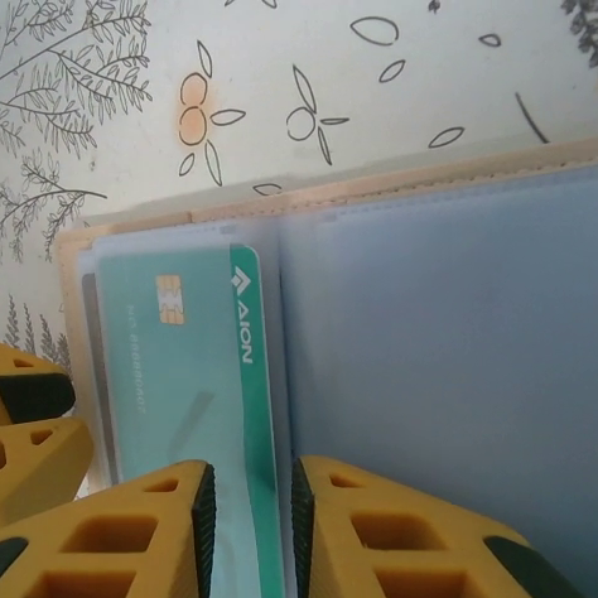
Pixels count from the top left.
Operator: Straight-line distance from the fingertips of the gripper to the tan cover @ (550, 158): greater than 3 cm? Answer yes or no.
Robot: Yes.
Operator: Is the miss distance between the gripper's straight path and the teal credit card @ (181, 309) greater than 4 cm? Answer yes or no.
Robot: No.
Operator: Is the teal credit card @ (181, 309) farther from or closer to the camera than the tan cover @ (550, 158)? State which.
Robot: Farther.
